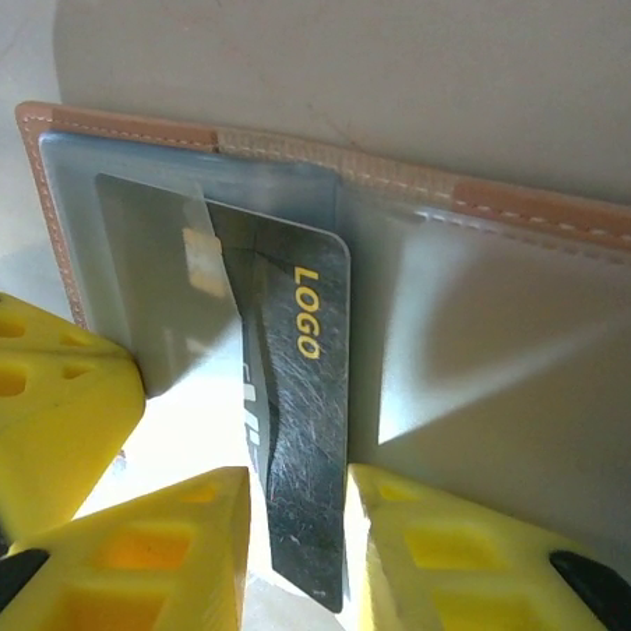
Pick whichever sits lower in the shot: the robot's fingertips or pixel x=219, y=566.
pixel x=219, y=566

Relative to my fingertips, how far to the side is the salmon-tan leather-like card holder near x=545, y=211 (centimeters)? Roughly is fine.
3 right

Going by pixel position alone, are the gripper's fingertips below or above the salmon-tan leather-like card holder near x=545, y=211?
below

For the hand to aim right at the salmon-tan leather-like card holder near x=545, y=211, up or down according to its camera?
up

